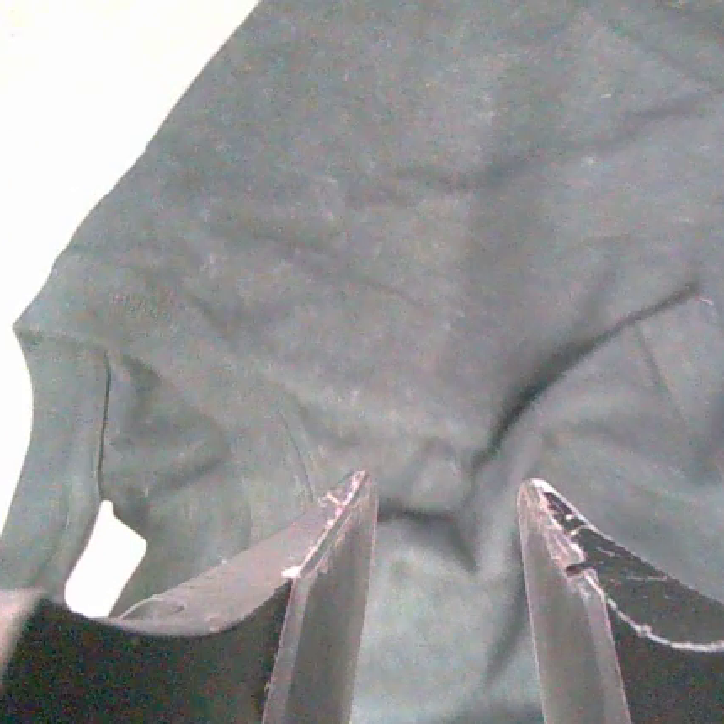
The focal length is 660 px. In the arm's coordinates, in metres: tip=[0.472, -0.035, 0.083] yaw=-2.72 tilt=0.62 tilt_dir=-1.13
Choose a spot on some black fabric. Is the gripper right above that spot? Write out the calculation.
Black fabric: pixel (649, 256)
Where the gripper would land: (452, 419)
Gap right in the image ≈ 0.059 m
Gap up in the image ≈ 0.053 m
Image right, in the arm's axes = (cos(yaw), sin(yaw)) = (cos(-2.72), sin(-2.72)) = (-0.912, -0.409)
Image up, in the arm's axes = (-sin(yaw), cos(yaw)) = (0.409, -0.912)
Move = gap right · image right + gap up · image up = 0.059 · (-0.912, -0.409) + 0.053 · (0.409, -0.912) = (-0.032, -0.072) m
New position = tip + move = (0.472, -0.035) + (-0.032, -0.072) = (0.440, -0.107) m
Distance to move = √((-0.032)² + (-0.072)²) = 0.079 m
Lined up (within 0.02 m)? 0.079 ≥ 0.02, so no
